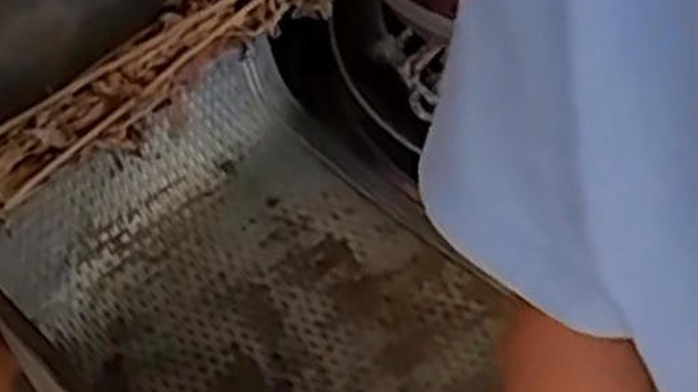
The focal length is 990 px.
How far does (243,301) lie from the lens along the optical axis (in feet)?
3.382

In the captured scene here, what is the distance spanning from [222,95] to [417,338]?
36.1 centimetres

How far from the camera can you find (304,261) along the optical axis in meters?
1.079

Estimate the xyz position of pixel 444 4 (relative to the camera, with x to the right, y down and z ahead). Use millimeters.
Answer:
(104, -214, 1154)

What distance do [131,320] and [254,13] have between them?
33.4 centimetres

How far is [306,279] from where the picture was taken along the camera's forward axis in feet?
3.480

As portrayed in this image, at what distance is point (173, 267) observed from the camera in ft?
3.426

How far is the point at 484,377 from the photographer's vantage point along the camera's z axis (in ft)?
3.234

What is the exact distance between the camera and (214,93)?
3.702 ft

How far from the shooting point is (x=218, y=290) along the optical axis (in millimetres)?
1037

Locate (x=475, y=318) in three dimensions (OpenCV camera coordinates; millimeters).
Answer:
(128, 128, 1044)

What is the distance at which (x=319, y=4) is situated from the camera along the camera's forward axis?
1047 mm

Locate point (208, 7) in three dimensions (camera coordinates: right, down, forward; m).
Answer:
(-0.136, -0.180, 0.948)

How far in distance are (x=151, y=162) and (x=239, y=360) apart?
0.801 feet

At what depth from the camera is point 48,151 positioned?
88.5cm
